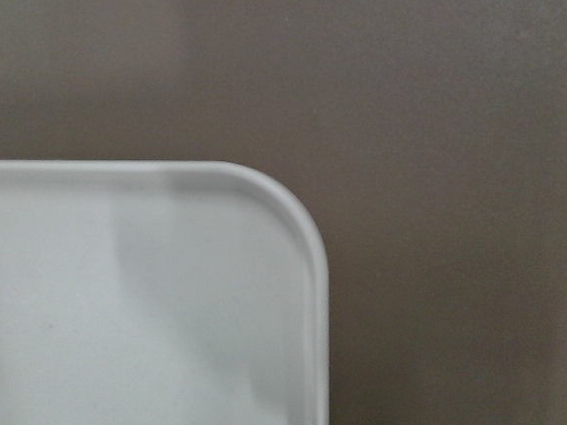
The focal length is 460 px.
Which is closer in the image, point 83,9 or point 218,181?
point 218,181

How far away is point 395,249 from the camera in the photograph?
18.9 centimetres

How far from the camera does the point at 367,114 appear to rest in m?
0.19

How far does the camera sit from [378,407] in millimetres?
196

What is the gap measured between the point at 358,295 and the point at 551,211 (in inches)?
3.17

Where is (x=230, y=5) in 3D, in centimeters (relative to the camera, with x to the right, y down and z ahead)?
(-2.3, -9.0, 19.8)

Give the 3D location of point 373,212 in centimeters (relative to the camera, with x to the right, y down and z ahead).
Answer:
(3.7, 0.0, 19.0)

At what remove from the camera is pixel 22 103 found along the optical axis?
0.23 m

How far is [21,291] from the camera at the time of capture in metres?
0.20

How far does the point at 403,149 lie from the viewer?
0.603 feet

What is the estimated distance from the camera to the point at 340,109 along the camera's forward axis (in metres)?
0.19

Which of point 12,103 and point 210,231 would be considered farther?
point 12,103

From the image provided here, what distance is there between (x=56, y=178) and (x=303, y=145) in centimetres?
10.7

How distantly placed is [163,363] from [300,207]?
89mm

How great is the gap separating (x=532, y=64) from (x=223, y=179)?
0.407ft

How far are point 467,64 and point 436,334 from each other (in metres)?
0.11

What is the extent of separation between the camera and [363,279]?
0.19 m

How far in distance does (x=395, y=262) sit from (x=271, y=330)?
2.28 inches

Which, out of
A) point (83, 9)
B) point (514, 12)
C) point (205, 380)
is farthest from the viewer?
point (83, 9)

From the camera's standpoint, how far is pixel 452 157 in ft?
0.59

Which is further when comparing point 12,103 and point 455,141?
point 12,103

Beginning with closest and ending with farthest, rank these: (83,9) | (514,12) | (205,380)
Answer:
1. (514,12)
2. (205,380)
3. (83,9)

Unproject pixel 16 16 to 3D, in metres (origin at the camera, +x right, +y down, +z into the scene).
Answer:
(-0.136, -0.100, 0.230)
